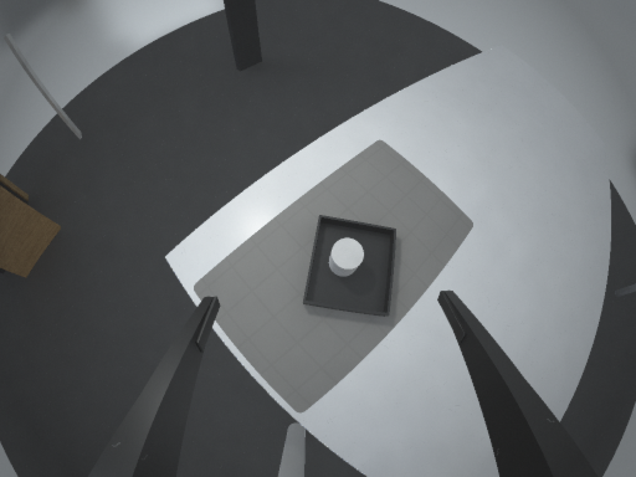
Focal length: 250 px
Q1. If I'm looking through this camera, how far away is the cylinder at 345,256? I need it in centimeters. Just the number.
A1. 34.3

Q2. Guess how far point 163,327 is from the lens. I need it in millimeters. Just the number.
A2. 1160

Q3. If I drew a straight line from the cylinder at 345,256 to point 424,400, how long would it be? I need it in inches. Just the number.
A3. 10.7

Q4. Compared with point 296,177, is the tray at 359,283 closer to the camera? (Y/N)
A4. Y

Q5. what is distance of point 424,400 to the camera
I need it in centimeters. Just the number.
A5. 31.6

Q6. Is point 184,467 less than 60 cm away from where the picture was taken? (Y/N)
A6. N

